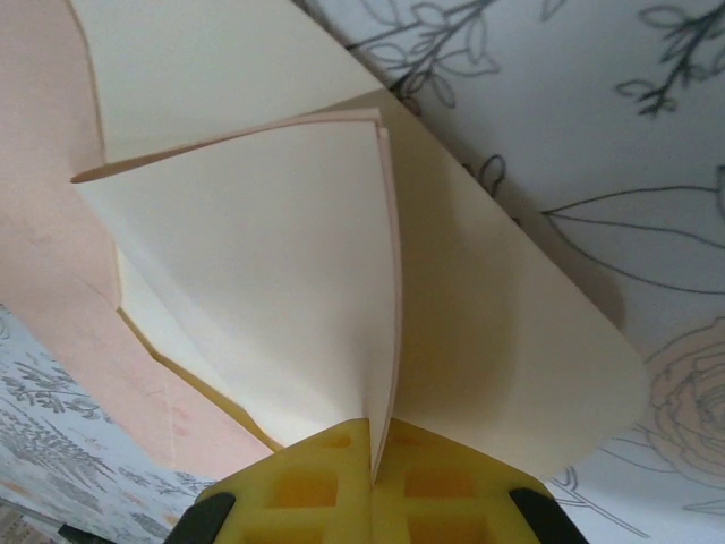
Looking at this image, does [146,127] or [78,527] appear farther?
[78,527]

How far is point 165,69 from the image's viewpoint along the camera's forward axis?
0.061 metres

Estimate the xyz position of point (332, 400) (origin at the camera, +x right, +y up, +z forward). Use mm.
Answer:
(-7, -29, 99)

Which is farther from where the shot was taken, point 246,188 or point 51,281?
point 51,281

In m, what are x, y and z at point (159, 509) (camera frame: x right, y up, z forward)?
(-0.120, -0.138, 0.255)

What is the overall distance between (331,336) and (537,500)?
0.142ft

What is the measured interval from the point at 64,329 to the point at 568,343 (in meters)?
0.140

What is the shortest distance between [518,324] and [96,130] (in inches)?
2.99

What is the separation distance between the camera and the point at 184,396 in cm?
13.2

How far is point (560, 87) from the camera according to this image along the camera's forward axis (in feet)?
0.148

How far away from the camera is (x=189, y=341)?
0.110 m

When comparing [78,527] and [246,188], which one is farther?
[78,527]

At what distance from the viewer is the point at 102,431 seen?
194 millimetres

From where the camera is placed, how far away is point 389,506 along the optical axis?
2.34 inches

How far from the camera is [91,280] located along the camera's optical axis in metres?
0.109

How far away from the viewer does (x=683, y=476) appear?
0.246ft

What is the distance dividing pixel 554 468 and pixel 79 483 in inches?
13.19

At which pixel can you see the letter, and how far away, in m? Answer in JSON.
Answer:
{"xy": [250, 285], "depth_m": 0.084}
